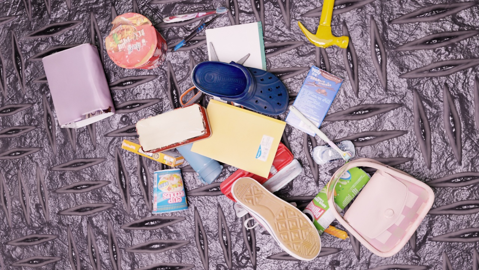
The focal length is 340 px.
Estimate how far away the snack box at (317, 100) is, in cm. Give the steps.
Opposite edges: (327, 71), (299, 130)
True size parallel to the image plane: about 16.1 cm
Apparent size = sqrt((327 - 299)^2 + (130 - 71)^2) = 65 px
Distance from the camera = focal length * true size / apparent size = 340 * 16.1 / 65 = 84.2 cm
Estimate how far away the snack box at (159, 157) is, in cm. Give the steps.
Opposite edges: (122, 141), (183, 163)
True size parallel to the image plane: about 17.3 cm
Apparent size = sqrt((183 - 122)^2 + (163 - 141)^2) = 65 px
Distance from the camera = focal length * true size / apparent size = 340 * 17.3 / 65 = 90.5 cm
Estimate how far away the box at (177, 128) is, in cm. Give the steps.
Opposite edges: (138, 140), (208, 119)
True size parallel to the image plane: about 17.7 cm
Apparent size = sqrt((208 - 138)^2 + (140 - 119)^2) = 73 px
Distance from the camera = focal length * true size / apparent size = 340 * 17.7 / 73 = 82.4 cm
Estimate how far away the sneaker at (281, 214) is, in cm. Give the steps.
Opposite edges: (239, 178), (316, 257)
True size parallel to the image plane: about 25.3 cm
Apparent size = sqrt((316 - 239)^2 + (257 - 178)^2) = 110 px
Distance from the camera = focal length * true size / apparent size = 340 * 25.3 / 110 = 78.2 cm
